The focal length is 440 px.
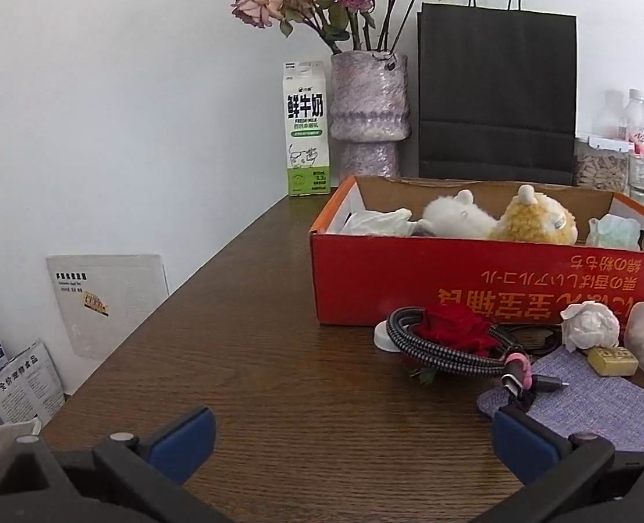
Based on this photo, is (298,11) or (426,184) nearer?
(426,184)

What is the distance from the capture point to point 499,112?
2.039ft

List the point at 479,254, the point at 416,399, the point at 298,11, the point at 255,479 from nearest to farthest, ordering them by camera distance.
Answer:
the point at 255,479 → the point at 416,399 → the point at 479,254 → the point at 298,11

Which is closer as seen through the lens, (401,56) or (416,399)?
(416,399)

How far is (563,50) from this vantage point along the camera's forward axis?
0.549 meters

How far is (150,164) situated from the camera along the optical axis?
2.983ft

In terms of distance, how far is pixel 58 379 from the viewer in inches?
49.57

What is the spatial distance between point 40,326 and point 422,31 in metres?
1.349

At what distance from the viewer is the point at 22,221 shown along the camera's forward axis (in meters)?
1.061

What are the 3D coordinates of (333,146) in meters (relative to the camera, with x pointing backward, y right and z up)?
(-0.738, 0.018, 0.199)

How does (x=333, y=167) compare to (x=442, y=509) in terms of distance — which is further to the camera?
(x=333, y=167)

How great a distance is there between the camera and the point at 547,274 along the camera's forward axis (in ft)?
0.893

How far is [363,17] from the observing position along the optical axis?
586 millimetres

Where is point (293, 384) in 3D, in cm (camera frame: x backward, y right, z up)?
(-26.2, -1.8, -7.6)

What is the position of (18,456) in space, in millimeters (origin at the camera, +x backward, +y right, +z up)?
(-71, -68, -40)

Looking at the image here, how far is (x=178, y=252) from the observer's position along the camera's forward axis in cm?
97.4

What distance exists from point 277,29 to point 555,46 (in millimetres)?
500

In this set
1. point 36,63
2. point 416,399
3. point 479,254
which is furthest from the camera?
point 36,63

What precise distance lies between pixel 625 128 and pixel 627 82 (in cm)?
10.1

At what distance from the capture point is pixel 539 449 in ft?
0.312

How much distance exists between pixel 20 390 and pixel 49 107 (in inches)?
33.27

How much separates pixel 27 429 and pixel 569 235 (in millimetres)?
1084

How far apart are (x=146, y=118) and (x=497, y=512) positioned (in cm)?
98.4
